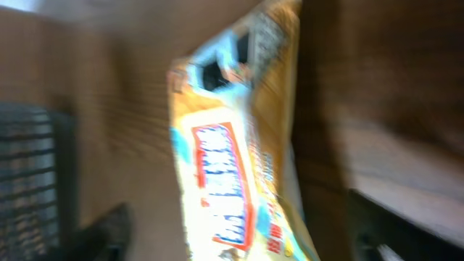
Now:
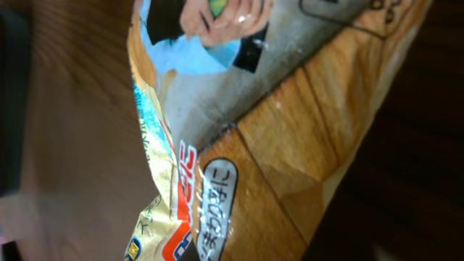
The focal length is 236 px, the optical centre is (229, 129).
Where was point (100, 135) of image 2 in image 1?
[135, 181]
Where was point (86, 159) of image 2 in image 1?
[129, 202]
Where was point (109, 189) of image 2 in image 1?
[148, 217]
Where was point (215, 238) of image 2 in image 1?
moved
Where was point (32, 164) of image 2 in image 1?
[89, 222]
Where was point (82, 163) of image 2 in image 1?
[126, 206]
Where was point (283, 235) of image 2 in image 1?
moved
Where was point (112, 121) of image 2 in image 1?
[141, 169]
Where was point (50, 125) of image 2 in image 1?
[98, 186]
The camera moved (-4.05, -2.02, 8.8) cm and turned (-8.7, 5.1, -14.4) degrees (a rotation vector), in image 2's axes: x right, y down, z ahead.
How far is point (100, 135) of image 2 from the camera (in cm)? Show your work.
Match in image 1: (135, 181)
Lens distortion: small
With the camera's turn undone = (135, 181) rotated by (8.7, -5.1, 14.4) degrees = (106, 118)
Shift in y = 118 - 135 = -17 px
Pixels from centre = 118 - 129 = -11 px
Depth = (focal length * move down - pixels from centre * move ahead) / shift = (236 * (-2.02) - (-11) * 8.8) / (-17) = (-476.72 - (-96.8)) / (-17) = -379.92 / (-17) = 22.3 cm
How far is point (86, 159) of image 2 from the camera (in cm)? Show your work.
Match in image 1: (129, 202)
Lens distortion: small
With the camera's turn undone = (129, 202) rotated by (8.7, -5.1, 14.4) degrees = (95, 137)
Shift in y = 137 - 159 = -22 px
Pixels from centre = 137 - 129 = 8 px
Depth = (focal length * move down - pixels from centre * move ahead) / shift = (236 * (-2.02) - 8 * 8.8) / (-22) = (-476.72 - 70.4) / (-22) = -547.12 / (-22) = 24.9 cm
